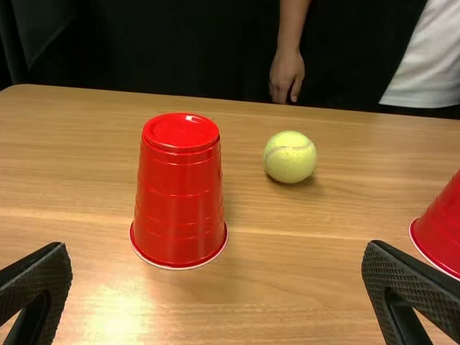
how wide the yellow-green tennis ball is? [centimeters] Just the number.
6.1
